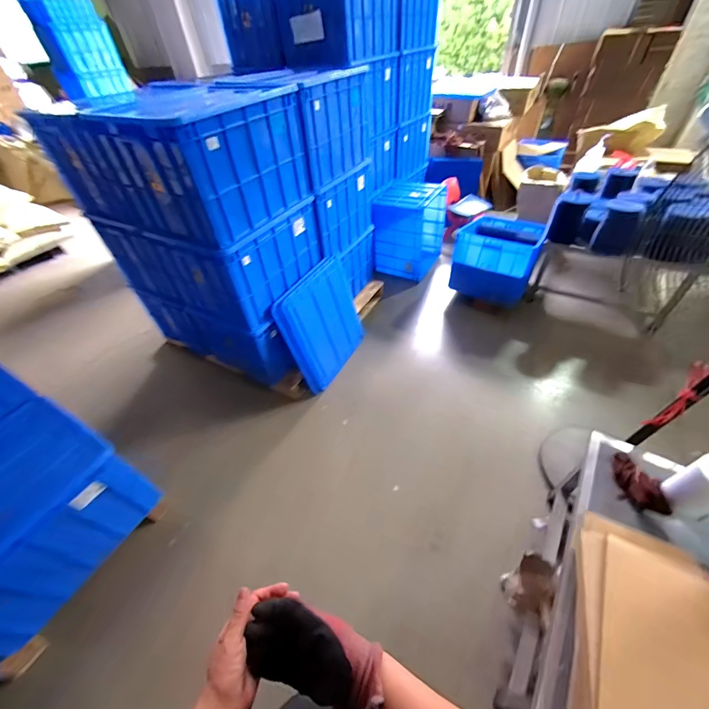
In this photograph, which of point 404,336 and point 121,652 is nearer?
point 121,652

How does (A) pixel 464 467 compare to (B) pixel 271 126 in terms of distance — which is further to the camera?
(A) pixel 464 467

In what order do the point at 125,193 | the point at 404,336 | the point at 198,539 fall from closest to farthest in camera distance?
the point at 125,193, the point at 198,539, the point at 404,336

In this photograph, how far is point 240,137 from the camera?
1102 mm

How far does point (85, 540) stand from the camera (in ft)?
3.61

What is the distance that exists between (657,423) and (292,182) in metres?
1.65

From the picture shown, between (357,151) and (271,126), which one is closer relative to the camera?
(271,126)

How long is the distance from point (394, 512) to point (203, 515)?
1021 millimetres

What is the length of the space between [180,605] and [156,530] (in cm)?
33.9

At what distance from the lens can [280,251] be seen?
1440mm

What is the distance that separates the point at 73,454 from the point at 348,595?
150.3 cm

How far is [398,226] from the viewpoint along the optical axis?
2.31m

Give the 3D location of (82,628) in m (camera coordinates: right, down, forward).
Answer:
(-1.021, 1.029, 1.219)

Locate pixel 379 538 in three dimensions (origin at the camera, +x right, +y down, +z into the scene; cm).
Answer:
(14.5, 104.9, 185.1)

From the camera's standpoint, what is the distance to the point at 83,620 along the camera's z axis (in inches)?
48.28

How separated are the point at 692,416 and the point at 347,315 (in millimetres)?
1556

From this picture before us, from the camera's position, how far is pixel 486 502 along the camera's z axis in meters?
1.73

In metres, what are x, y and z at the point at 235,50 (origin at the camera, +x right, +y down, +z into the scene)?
(-0.742, -1.899, 2.032)

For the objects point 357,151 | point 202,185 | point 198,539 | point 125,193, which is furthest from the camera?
point 357,151

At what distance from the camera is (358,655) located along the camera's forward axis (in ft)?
1.21

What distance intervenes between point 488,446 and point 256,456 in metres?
1.26

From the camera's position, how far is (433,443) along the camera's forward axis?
1.90 metres

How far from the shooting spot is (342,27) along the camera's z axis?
1690mm
